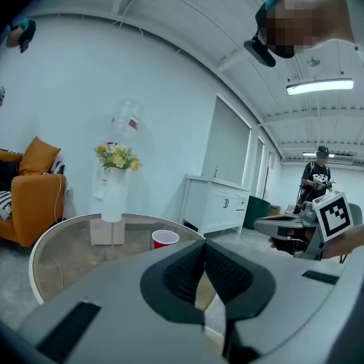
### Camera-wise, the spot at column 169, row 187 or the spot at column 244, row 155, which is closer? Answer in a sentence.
It looks like the spot at column 169, row 187 is nearer.

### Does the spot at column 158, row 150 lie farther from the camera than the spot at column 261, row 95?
no

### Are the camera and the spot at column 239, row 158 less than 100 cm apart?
no

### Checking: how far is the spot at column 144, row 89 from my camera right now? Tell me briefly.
114 cm.

